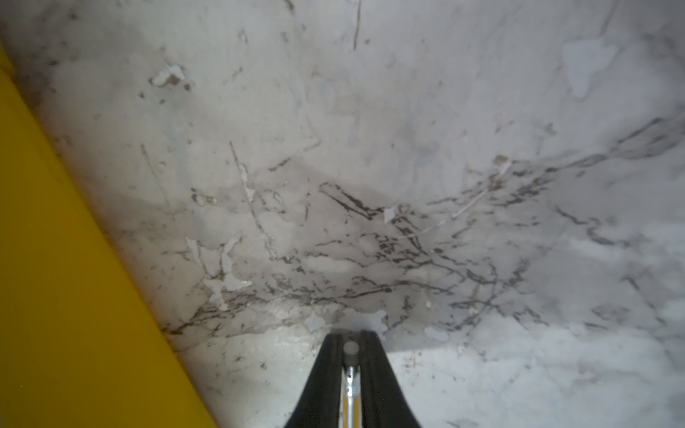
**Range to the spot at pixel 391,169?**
8 cm

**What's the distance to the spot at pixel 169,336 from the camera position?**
10 cm

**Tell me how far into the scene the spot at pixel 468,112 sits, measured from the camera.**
8 cm

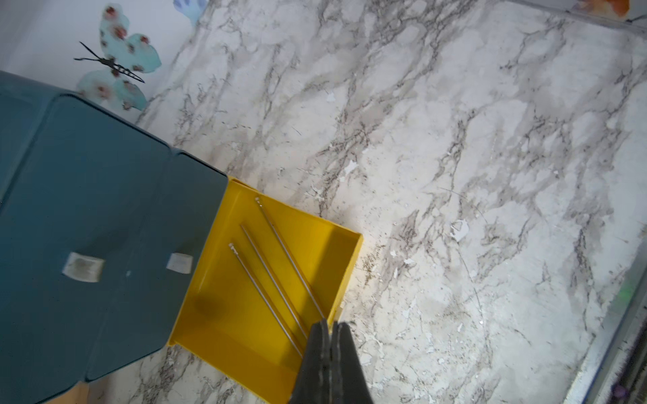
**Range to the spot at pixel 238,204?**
33 cm

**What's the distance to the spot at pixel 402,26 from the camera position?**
33 cm

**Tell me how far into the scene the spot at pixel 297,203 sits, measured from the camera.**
32 cm

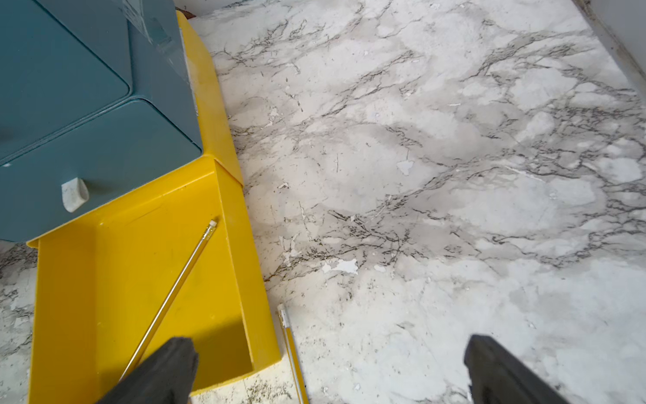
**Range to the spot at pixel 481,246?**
25 cm

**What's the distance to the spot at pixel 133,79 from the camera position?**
18 cm

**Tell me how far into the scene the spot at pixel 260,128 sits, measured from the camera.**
34 cm

